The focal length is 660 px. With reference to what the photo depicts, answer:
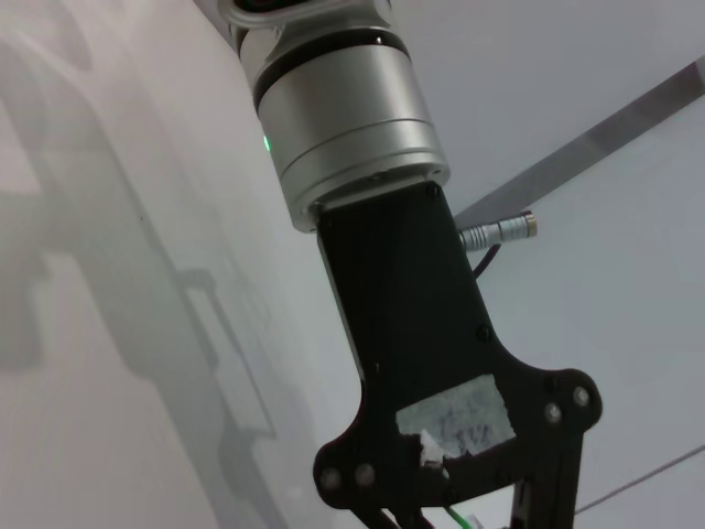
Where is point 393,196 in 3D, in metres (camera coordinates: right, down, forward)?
(0.012, -0.024, 0.229)

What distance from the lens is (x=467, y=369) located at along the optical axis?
8.41 inches

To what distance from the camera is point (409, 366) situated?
21.5cm

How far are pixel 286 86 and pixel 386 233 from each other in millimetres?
60

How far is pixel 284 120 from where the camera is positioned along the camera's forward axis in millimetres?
229

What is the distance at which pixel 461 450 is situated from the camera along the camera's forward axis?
20.9 cm

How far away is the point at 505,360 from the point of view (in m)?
0.21

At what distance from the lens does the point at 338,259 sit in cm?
22.6

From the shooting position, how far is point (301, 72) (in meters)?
0.22

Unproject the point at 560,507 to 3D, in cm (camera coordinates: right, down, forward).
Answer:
(6.2, 7.5, 21.0)

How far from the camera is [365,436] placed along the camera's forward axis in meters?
0.21

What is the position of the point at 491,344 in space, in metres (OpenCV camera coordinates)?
(0.042, 0.025, 0.215)

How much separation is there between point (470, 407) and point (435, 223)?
62 millimetres

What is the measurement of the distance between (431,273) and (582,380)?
0.06 m

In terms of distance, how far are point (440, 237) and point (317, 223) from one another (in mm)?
43

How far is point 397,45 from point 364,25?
0.053 feet

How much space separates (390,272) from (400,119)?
0.05 m

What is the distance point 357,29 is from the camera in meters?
0.22
